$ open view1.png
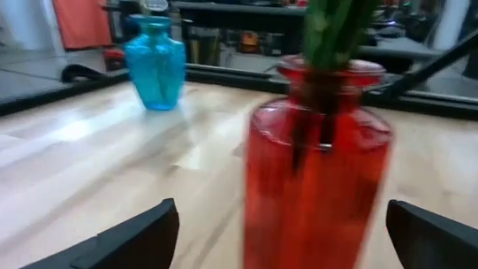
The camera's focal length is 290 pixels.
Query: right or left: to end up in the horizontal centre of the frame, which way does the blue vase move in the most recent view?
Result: right
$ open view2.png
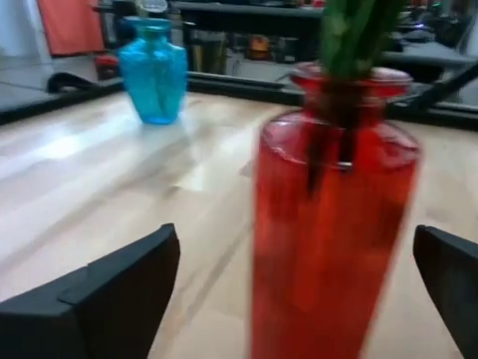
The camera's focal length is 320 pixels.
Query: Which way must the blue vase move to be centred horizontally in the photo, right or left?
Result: right
